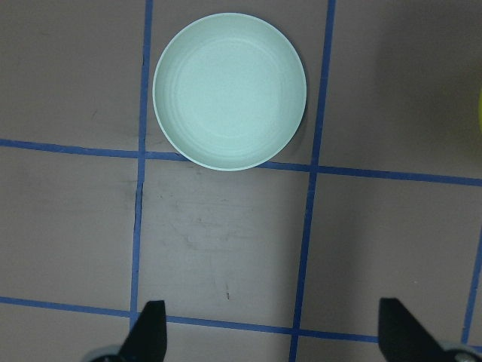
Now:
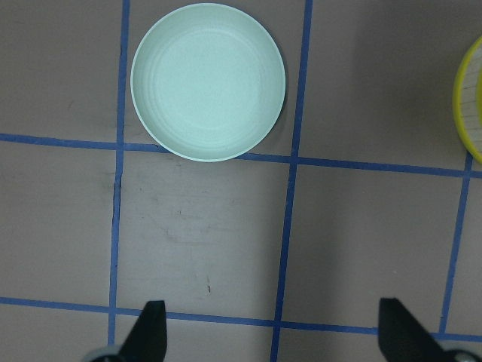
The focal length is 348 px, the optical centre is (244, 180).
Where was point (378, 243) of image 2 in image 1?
[399, 253]
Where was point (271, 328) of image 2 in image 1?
[289, 336]
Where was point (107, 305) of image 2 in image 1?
[128, 309]
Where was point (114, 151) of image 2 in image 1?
[136, 160]
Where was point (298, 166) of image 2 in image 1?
[318, 174]
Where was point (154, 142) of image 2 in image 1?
[174, 151]
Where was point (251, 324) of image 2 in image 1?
[269, 332]
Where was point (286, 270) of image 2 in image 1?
[305, 278]
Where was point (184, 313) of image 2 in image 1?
[204, 319]
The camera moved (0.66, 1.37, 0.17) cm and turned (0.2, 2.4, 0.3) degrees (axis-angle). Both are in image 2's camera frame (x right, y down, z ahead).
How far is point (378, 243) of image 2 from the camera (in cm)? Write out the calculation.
Same point in image 1: (399, 253)
Lens distortion: small
Without the rotation = (399, 253) rotated by (-0.2, -2.4, -0.3) degrees = (382, 252)
Disparity in y = 252 - 243 = 9 px, too small to triangulate
Depth: about 49.6 cm
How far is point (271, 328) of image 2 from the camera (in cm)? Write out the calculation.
Same point in image 1: (289, 336)
Lens distortion: small
Without the rotation = (289, 336) rotated by (-0.2, -2.4, -0.3) degrees = (275, 337)
Disparity in y = 337 - 328 = 9 px, too small to triangulate
Depth: about 51.1 cm
